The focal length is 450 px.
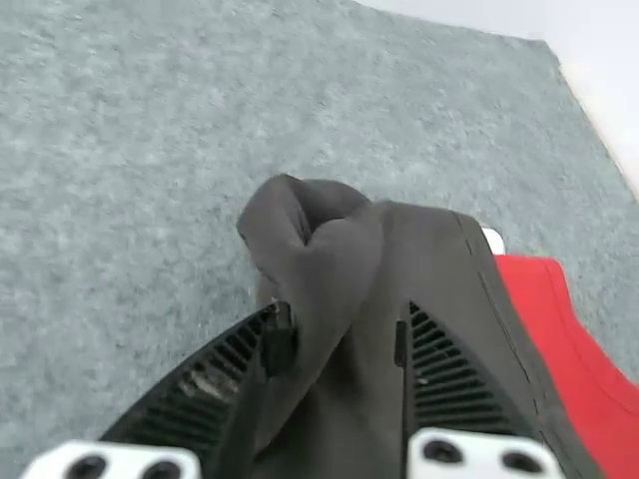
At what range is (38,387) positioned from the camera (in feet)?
0.544

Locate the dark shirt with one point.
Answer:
(349, 289)

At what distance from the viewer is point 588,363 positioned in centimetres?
25.5

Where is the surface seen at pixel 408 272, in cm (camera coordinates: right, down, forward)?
(4.4, 1.6, 20.0)

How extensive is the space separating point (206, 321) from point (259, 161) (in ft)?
0.310

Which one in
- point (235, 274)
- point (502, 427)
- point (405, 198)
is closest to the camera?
point (502, 427)

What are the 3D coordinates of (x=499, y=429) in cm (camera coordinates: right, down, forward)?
(3.4, 3.5, 8.2)

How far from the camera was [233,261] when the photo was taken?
219mm

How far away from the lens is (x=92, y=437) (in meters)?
0.166

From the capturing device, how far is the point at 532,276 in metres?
0.268

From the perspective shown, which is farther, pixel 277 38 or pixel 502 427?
pixel 277 38

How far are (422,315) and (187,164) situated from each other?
0.152 metres

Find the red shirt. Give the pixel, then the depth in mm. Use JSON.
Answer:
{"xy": [544, 310], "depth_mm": 261}

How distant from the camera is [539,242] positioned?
33.1 centimetres

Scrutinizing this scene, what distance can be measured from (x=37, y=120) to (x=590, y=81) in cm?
48.9

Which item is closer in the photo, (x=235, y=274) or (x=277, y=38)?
(x=235, y=274)

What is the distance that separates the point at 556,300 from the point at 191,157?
8.80 inches

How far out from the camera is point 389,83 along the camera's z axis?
0.329 meters

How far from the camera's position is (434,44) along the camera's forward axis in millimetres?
378
